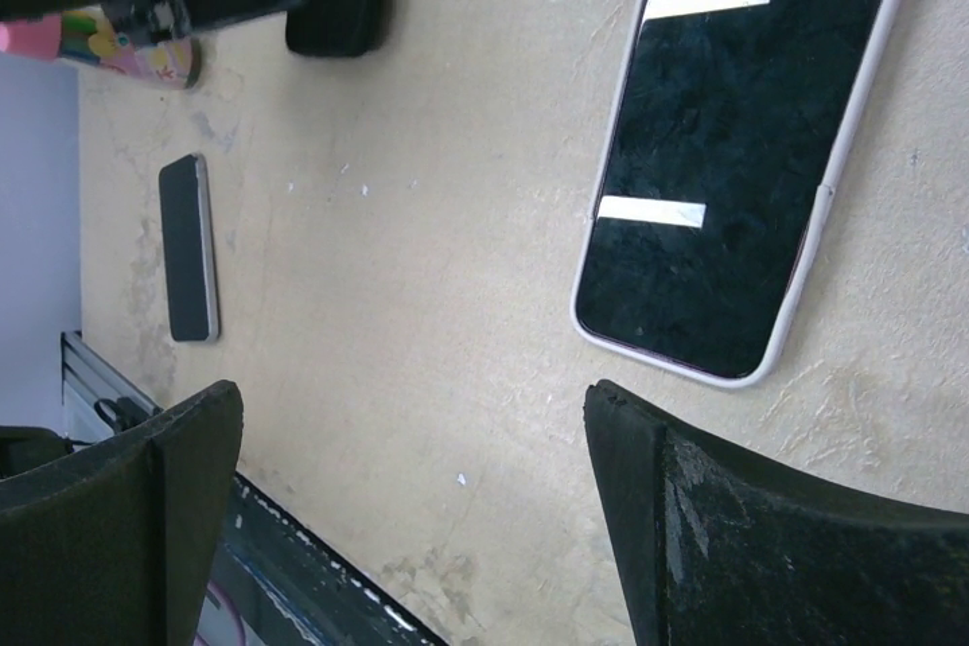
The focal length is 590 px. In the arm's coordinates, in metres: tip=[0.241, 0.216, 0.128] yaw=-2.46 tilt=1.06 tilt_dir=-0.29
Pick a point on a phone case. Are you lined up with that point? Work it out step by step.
Phone case: pixel (802, 255)
Going straight down, the gripper lands at: (609, 354)
Offset right in the picture ≈ 0.063 m
Offset up in the picture ≈ 0.036 m
Picture right, in the arm's axes = (cos(yaw), sin(yaw)) = (cos(-2.46), sin(-2.46)) = (-0.777, -0.630)
Picture up, in the arm's axes = (-sin(yaw), cos(yaw)) = (0.630, -0.777)
Move = offset right * picture right + offset up * picture up = 0.063 * (-0.777, -0.630) + 0.036 * (0.630, -0.777) = (-0.026, -0.068) m
New position = tip + move = (0.241, 0.216) + (-0.026, -0.068) = (0.215, 0.148) m
Distance to move = sqrt((-0.026)^2 + (-0.068)^2) = 0.073 m
Lined up (within 0.02 m)? 0.073 >= 0.02, so no
